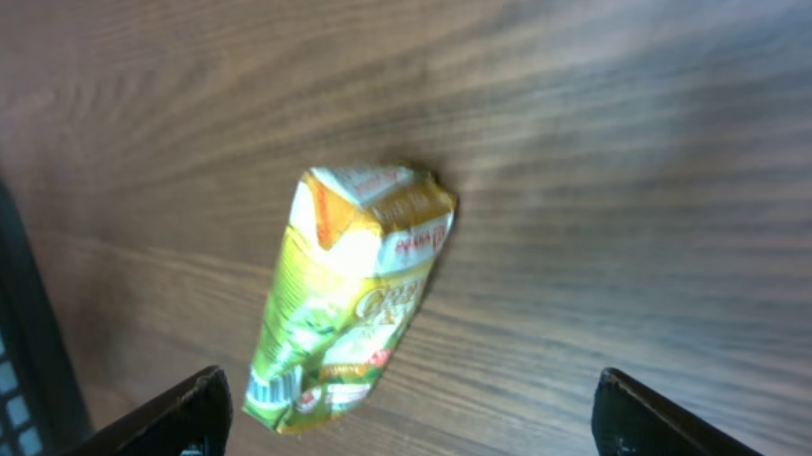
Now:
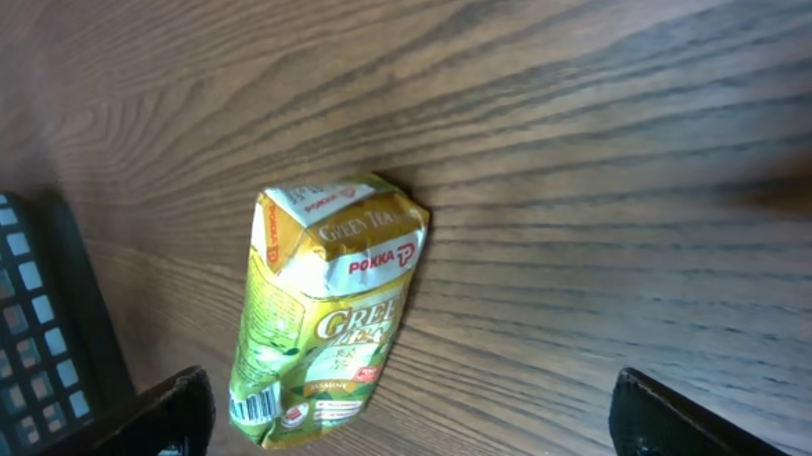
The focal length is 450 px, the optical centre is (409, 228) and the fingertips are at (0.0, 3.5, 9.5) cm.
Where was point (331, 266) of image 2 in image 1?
[382, 243]
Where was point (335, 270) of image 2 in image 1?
[385, 246]
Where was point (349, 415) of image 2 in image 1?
[357, 398]
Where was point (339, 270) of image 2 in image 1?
[388, 247]
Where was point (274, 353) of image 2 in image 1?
[308, 332]
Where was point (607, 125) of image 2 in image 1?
[638, 119]
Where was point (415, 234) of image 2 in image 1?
[446, 217]
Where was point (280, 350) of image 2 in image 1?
[314, 329]
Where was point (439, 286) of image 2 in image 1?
[461, 269]
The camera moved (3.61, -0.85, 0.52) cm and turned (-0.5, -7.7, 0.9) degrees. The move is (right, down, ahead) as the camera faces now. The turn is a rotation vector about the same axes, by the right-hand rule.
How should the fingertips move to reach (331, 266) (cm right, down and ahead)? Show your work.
Match in image 1: (382, 243)
Lens distortion: small
Corrected for the turn = (382, 243) rotated by (0.5, 7.7, -0.9) degrees = (443, 239)
Parallax in x = 443 - 331 = 112 px
Pixels from centre = 443 - 409 = 34 px
Depth = (focal length · move right - pixels from centre · move ahead) / parallax = (450 · 3.61 - 34 · 0.52) / 112 = (1624.5 - 17.68) / 112 = 1606.82 / 112 = 14.3 cm
Right of the camera = (x - centre x) · depth / focal length = (331 - 409) · 14.3 / 450 = -2.5 cm
Down from the camera = (y - centre y) · depth / focal length = (266 - 228) · 14.3 / 450 = 1.2 cm
Offset = (right, down, depth) - fingertips = (-2.5, 1.2, 14.3) - (0.0, 3.5, 9.5) = (-2.5, -2.3, 4.8) cm
Is that point where the fingertips would close? no
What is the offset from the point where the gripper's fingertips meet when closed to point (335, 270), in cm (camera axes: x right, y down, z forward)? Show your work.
Match in image 1: (385, 246)
Lens distortion: small
Corrected for the turn = (385, 246) rotated by (0.5, 7.7, -0.9) degrees = (446, 242)
Parallax in x = 446 - 335 = 111 px
Pixels from centre = 446 - 409 = 37 px
Depth = (focal length · move right - pixels from centre · move ahead) / parallax = (450 · 3.61 - 37 · 0.52) / 111 = (1624.5 - 19.24) / 111 = 1605.26 / 111 = 14.5 cm
Right of the camera = (x - centre x) · depth / focal length = (335 - 409) · 14.5 / 450 = -2.4 cm
Down from the camera = (y - centre y) · depth / focal length = (270 - 228) · 14.5 / 450 = 1.4 cm
Offset = (right, down, depth) - fingertips = (-2.4, 1.4, 14.5) - (0.0, 3.5, 9.5) = (-2.4, -2.1, 5.0) cm
Is that point where the fingertips would close? no
